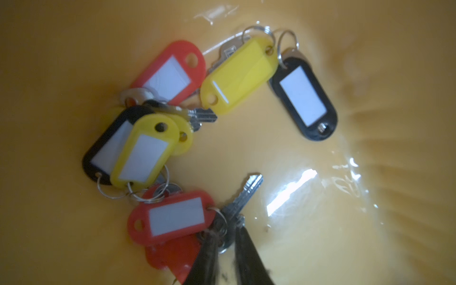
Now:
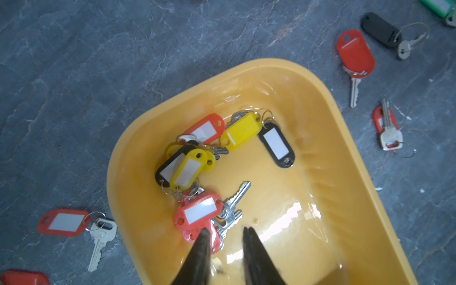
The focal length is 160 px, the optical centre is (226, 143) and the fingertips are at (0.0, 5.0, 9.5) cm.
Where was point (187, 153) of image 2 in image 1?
[137, 121]
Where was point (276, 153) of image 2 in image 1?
[303, 115]
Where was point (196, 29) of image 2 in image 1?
out of view
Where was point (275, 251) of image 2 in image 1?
[294, 269]
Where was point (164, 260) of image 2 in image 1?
out of view
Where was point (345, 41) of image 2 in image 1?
out of view
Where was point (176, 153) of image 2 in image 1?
[116, 122]
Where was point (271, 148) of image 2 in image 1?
[295, 105]
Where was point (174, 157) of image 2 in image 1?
[114, 129]
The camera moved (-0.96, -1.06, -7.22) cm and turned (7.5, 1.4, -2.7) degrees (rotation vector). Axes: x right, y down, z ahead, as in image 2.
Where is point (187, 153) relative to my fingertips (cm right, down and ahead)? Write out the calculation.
Same point in image 1: (137, 121)
Lens distortion: small
With the camera's turn undone = (137, 121) rotated by (-7.5, -1.4, 2.7) degrees = (133, 138)
Parallax in x = 133 − 187 = -54 px
Pixels from centre = 133 − 226 = -93 px
Depth = (focal length × move right − pixels from centre × move ahead) / parallax = (160 × (-0.96) − (-93) × (-7.22)) / (-54) = (-153.6 − 671.46) / (-54) = -825.06 / (-54) = 15.3 cm
Right of the camera = (x − centre x) × depth / focal length = (187 − 226) × 15.3 / 160 = -3.7 cm
Down from the camera = (y − centre y) × depth / focal length = (153 − 143) × 15.3 / 160 = 1.0 cm
From the fingertips = (right, down, depth) − fingertips = (-3.7, 1.0, 15.3) − (0.0, 5.0, 9.5) = (-3.7, -4.0, 5.8) cm
Between the fingers? no
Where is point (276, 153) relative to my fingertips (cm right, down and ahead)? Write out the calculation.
Same point in image 1: (303, 115)
Lens distortion: small
With the camera's turn undone = (303, 115) rotated by (-7.5, -1.4, 2.7) degrees = (298, 140)
Parallax in x = 298 − 276 = 22 px
Pixels from centre = 298 − 226 = 72 px
Depth = (focal length × move right − pixels from centre × move ahead) / parallax = (160 × (-0.96) − 72 × (-7.22)) / 22 = (-153.6 − (-519.84)) / 22 = 366.24 / 22 = 16.6 cm
Right of the camera = (x − centre x) × depth / focal length = (276 − 226) × 16.6 / 160 = 5.2 cm
Down from the camera = (y − centre y) × depth / focal length = (153 − 143) × 16.6 / 160 = 1.0 cm
From the fingertips = (right, down, depth) − fingertips = (5.2, 1.0, 16.6) − (0.0, 5.0, 9.5) = (5.2, -4.0, 7.1) cm
Between the fingers? no
